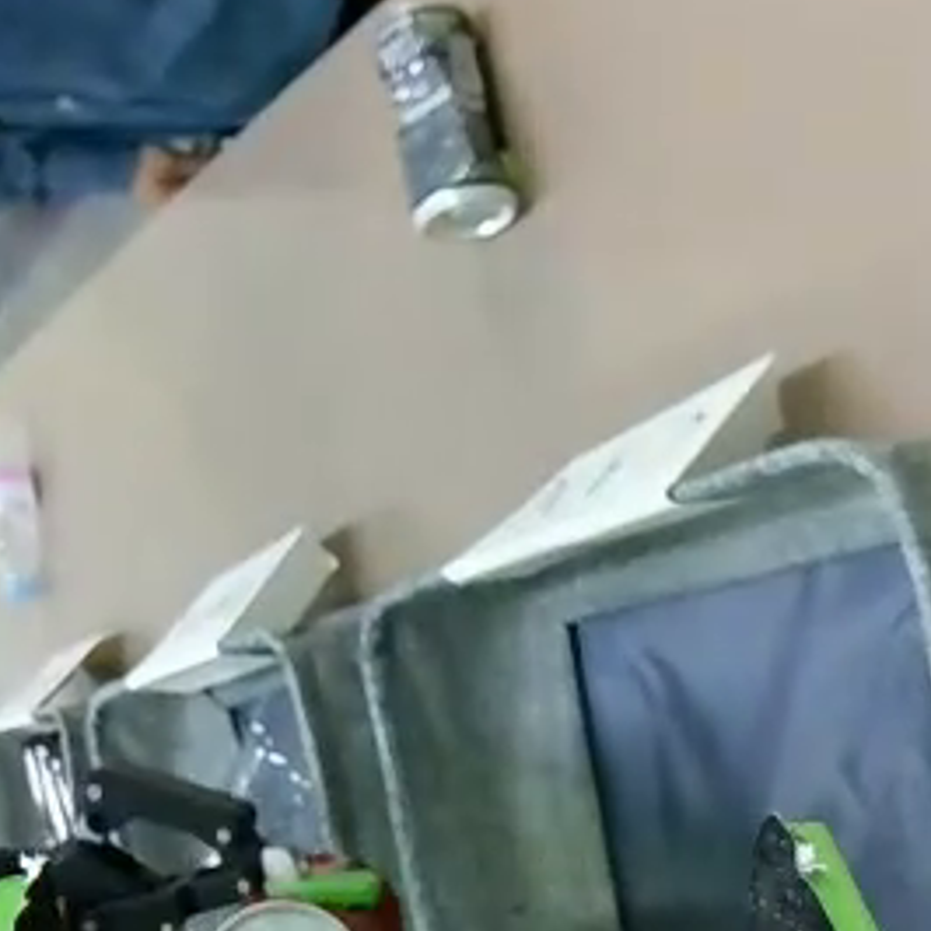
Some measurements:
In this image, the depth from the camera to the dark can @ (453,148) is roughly 58.3 centimetres.
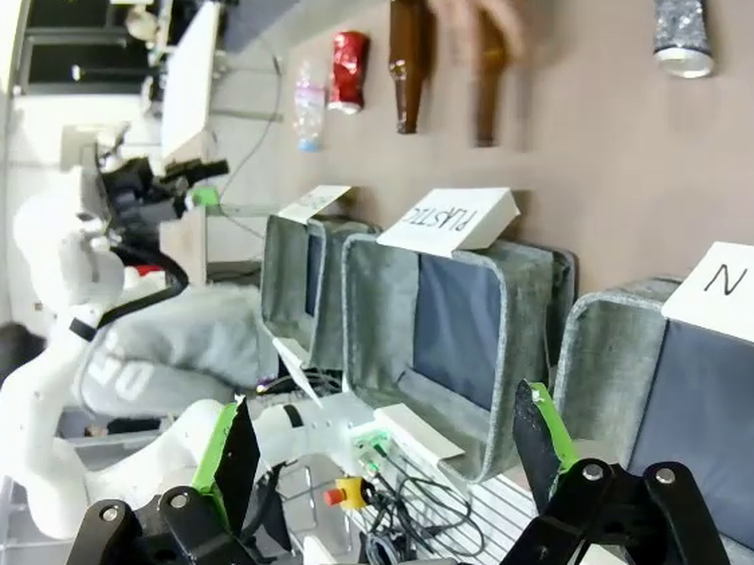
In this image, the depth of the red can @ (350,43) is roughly 69.8 centimetres.
